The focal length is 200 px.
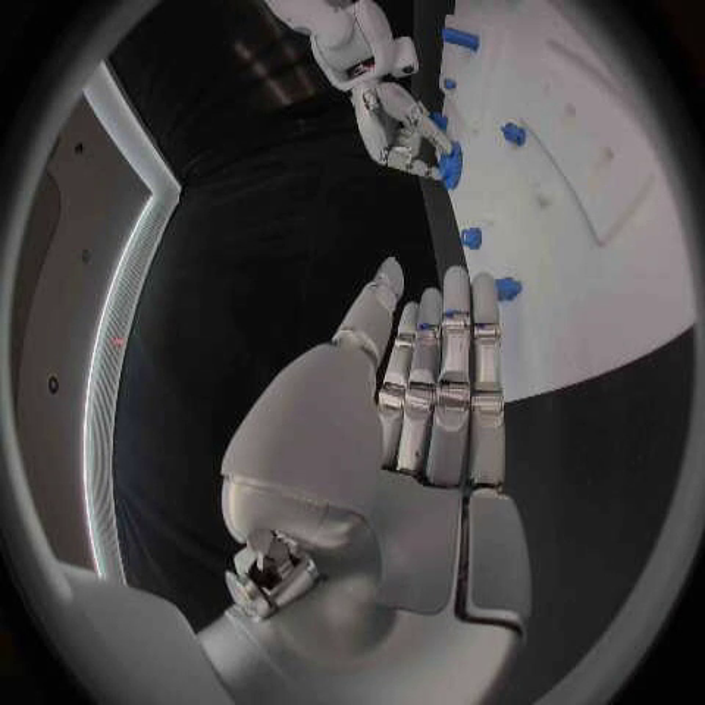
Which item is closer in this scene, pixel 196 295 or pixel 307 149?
pixel 196 295

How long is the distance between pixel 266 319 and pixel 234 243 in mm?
395

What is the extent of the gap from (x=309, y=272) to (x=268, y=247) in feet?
0.75

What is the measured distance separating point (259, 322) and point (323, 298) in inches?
8.63

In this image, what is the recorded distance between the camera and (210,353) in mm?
566

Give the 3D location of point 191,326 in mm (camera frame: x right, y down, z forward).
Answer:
(-611, -80, 593)

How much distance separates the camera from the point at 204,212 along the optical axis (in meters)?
0.80

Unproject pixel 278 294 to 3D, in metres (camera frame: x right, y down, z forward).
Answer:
(-0.258, -0.158, 0.627)

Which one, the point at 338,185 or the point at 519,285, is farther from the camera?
the point at 338,185

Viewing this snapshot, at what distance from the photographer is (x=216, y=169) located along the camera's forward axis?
878mm

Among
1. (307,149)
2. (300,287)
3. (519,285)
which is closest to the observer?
(519,285)

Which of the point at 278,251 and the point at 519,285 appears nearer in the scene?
the point at 519,285

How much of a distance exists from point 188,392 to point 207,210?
82.3cm

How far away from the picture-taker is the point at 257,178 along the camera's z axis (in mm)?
857

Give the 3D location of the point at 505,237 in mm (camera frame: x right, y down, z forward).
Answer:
(129, -80, 132)

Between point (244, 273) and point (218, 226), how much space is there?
366mm

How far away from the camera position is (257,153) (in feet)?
3.06

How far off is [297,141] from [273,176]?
13.33 inches

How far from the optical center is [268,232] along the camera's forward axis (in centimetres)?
72.2

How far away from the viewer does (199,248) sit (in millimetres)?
715

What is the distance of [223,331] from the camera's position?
59.1cm

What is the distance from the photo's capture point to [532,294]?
0.11m

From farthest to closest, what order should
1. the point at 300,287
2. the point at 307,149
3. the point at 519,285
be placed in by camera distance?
the point at 307,149
the point at 300,287
the point at 519,285
